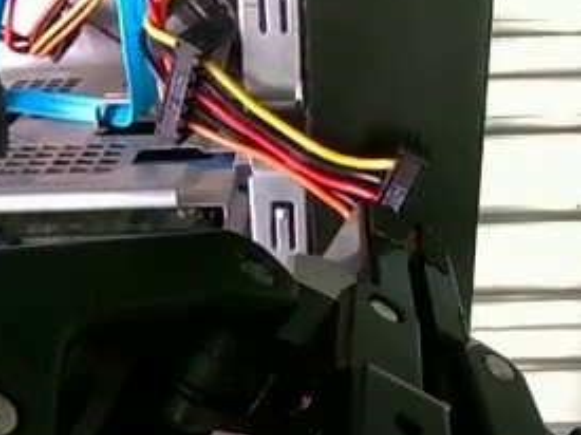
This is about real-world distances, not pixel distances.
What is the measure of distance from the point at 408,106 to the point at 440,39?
14mm

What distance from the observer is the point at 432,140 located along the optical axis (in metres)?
0.173

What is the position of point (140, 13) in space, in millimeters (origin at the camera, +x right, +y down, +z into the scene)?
(-38, -52, 223)

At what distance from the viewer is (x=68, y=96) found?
0.876 ft

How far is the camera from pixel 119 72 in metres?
0.326

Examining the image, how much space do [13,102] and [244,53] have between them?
12.8 centimetres

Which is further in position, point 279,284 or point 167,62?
point 167,62

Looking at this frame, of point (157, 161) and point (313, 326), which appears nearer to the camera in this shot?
point (313, 326)

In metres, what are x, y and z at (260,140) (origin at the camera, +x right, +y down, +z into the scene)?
(-0.006, -0.015, 0.172)

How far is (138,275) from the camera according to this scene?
102 millimetres

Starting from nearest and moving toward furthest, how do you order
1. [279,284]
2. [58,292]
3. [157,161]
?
[58,292]
[279,284]
[157,161]

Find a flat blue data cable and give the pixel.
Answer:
(138, 22)

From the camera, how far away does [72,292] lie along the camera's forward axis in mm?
93

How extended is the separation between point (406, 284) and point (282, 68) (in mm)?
56

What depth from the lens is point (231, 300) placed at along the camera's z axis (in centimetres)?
10.7

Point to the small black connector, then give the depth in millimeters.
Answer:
(406, 182), 161 millimeters

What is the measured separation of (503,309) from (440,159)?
0.232 m

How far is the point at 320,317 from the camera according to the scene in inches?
4.84

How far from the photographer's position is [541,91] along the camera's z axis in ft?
1.139
